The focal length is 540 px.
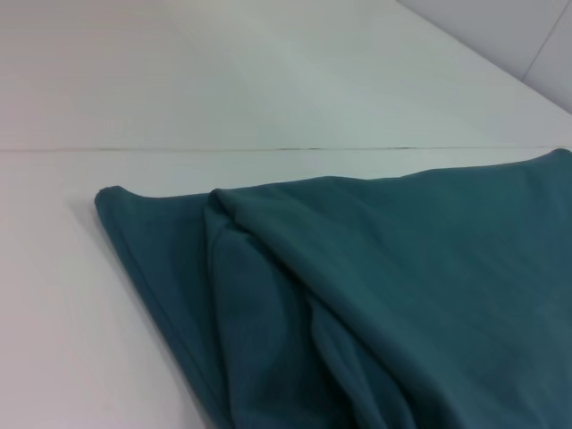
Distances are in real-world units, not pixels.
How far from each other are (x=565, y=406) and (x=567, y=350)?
2.02 inches

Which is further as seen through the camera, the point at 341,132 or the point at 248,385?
the point at 341,132

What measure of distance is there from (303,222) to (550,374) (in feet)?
0.55

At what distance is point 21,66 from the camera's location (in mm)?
407

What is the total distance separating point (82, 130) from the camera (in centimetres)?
36.5

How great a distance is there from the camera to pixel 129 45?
0.50 m

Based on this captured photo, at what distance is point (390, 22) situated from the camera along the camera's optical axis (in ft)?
3.09

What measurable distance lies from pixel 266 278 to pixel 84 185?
5.19 inches

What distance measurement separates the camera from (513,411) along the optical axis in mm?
282

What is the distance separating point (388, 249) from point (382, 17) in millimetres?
720

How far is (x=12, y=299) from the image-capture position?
241mm

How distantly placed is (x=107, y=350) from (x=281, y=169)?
0.21 metres

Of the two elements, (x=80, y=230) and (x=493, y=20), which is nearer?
(x=80, y=230)

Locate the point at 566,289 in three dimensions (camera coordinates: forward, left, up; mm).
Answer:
(401, -208, -52)

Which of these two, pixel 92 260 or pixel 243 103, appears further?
pixel 243 103

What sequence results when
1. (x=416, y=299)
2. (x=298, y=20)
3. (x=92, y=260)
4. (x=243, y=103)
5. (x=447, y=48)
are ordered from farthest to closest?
1. (x=447, y=48)
2. (x=298, y=20)
3. (x=243, y=103)
4. (x=416, y=299)
5. (x=92, y=260)

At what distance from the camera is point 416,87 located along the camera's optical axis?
69.7 centimetres

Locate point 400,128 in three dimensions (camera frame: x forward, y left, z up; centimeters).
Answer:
(56.4, -12.5, 9.3)

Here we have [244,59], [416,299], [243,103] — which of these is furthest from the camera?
[244,59]

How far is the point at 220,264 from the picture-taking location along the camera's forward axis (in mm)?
269

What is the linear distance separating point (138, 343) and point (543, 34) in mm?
887

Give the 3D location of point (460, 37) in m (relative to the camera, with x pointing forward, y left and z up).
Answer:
(1.012, -0.332, 0.332)

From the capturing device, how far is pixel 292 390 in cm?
23.4
